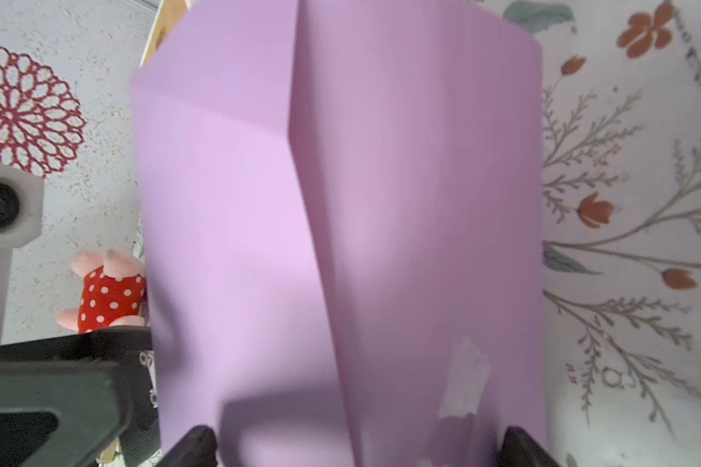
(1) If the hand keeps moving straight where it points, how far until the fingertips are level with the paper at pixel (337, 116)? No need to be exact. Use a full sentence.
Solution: Moving straight along its axis, the tool tip reaches the level of the paper at pixel (337, 116) after 0.01 metres.
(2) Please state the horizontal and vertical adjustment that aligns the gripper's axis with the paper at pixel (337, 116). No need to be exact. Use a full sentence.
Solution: Relative to where the gripper currently aims, the paper at pixel (337, 116) lies 0.00 metres left and 0.08 metres up.
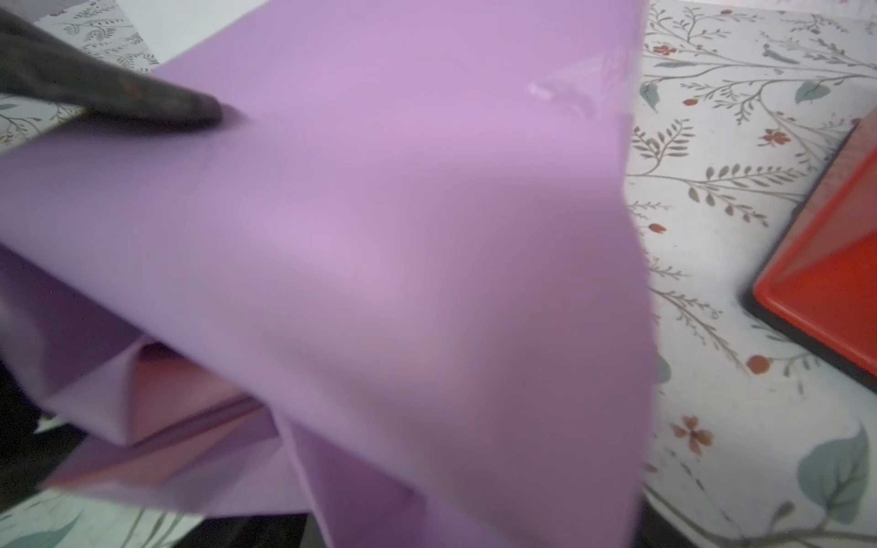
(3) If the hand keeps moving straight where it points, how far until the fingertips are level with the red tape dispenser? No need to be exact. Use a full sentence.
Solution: Moving straight along its axis, the tool tip reaches the level of the red tape dispenser after 0.03 metres.
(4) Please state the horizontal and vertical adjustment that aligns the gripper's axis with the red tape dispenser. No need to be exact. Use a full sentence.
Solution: Relative to where the gripper currently aims, the red tape dispenser lies 0.12 metres right and 0.04 metres up.
